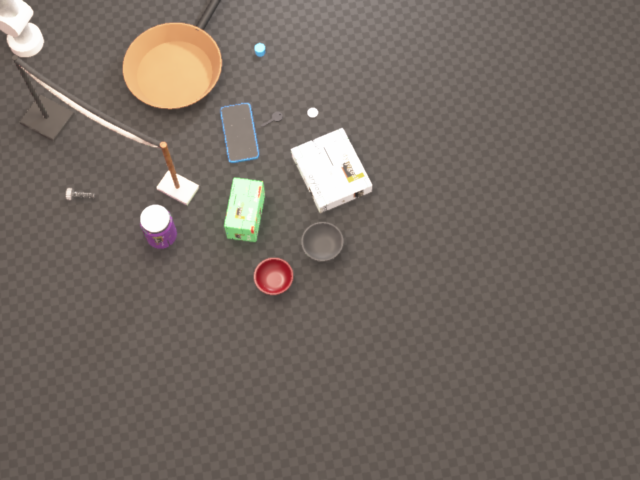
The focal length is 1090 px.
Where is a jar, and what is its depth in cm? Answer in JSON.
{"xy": [158, 226], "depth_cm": 242.0}
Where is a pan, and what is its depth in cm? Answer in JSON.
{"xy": [173, 63], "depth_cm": 269.0}
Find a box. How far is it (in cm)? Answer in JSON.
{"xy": [244, 210], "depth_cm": 246.1}
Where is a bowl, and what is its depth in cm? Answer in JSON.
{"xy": [322, 241], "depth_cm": 250.2}
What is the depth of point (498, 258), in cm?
248.0
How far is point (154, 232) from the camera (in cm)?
242.0
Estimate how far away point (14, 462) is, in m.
2.330
